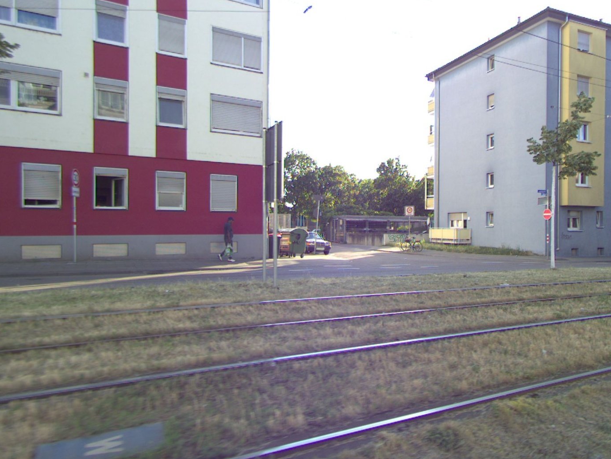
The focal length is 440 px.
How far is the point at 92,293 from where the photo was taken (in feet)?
25.9

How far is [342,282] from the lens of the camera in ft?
30.5

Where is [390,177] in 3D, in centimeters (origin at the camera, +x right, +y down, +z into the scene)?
(1227, -718, 6192)

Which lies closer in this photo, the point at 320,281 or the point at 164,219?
the point at 320,281

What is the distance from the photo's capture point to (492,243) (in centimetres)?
2888

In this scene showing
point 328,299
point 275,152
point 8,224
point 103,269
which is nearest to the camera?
point 328,299

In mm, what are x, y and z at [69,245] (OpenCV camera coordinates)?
(-8483, 553, 16725)

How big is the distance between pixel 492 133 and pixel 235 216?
2106 centimetres

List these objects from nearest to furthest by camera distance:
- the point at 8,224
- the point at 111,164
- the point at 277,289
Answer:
the point at 277,289, the point at 8,224, the point at 111,164

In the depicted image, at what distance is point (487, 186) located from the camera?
31.1 meters

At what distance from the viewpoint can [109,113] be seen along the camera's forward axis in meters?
17.2

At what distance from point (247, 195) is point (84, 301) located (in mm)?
12833

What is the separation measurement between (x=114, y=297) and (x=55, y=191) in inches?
442

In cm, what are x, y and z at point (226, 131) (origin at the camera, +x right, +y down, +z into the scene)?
(-332, -401, 1898)

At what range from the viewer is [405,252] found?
2475 centimetres

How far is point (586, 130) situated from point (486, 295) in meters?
25.4

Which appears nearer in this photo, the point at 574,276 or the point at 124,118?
the point at 574,276

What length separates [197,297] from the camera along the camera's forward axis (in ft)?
23.2

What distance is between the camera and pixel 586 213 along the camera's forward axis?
27608mm

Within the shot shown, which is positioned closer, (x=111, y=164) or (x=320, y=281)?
(x=320, y=281)

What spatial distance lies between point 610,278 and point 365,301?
7.66 metres

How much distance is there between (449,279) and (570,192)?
842 inches

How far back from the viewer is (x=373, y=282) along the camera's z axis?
9312 millimetres
